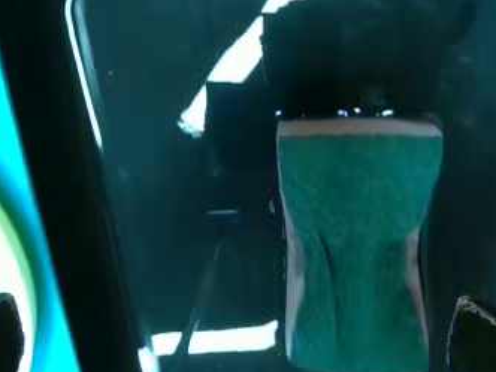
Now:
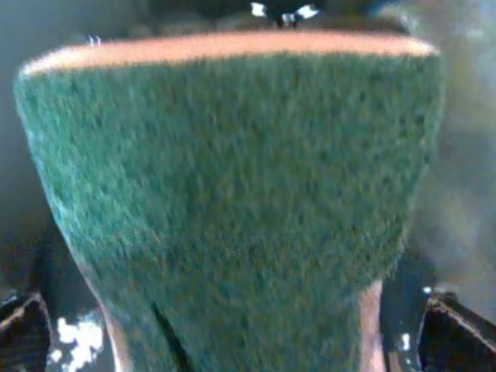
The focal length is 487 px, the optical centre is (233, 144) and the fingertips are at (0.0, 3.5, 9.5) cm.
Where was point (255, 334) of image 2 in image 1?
[363, 245]
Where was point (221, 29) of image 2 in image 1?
[350, 114]
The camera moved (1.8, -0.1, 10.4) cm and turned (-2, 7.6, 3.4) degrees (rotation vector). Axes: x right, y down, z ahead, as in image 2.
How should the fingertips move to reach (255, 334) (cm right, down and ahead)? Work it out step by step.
In image 1: (363, 245)
Lens distortion: small
Corrected for the turn = (363, 245) rotated by (2, -7.6, -3.4) degrees = (300, 219)
Disparity in y = 219 - 334 = -115 px
Pixels from centre = 219 - 144 = 75 px
Depth = (focal length · move down - pixels from centre · move ahead) / disparity = (487 · (-0.1) - 75 · 10.4) / (-115) = (-48.7 - 780) / (-115) = -828.7 / (-115) = 7.2 cm
Right of the camera = (x - centre x) · depth / focal length = (255 - 233) · 7.2 / 487 = 0.3 cm
Down from the camera = (y - centre y) · depth / focal length = (334 - 144) · 7.2 / 487 = 2.8 cm
Offset = (right, down, depth) - fingertips = (0.3, 2.8, 7.2) - (0.0, 3.5, 9.5) = (0.3, -0.7, -2.3) cm
Would closing now pinch that exact spot? maybe
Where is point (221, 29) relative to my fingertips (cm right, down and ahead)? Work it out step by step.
In image 1: (350, 114)
Lens distortion: small
Corrected for the turn = (350, 114) rotated by (2, -7.6, -3.4) degrees = (281, 93)
Disparity in y = 93 - 29 = 64 px
Pixels from centre = 93 - 144 = -51 px
Depth = (focal length · move down - pixels from centre · move ahead) / disparity = (487 · (-0.1) - (-51) · 10.4) / 64 = (-48.7 - (-530.4)) / 64 = 481.7 / 64 = 7.5 cm
Right of the camera = (x - centre x) · depth / focal length = (221 - 233) · 7.5 / 487 = -0.2 cm
Down from the camera = (y - centre y) · depth / focal length = (29 - 144) · 7.5 / 487 = -1.8 cm
Offset = (right, down, depth) - fingertips = (-0.2, -1.8, 7.5) - (0.0, 3.5, 9.5) = (-0.2, -5.3, -2.0) cm
Would closing now pinch that exact spot? no
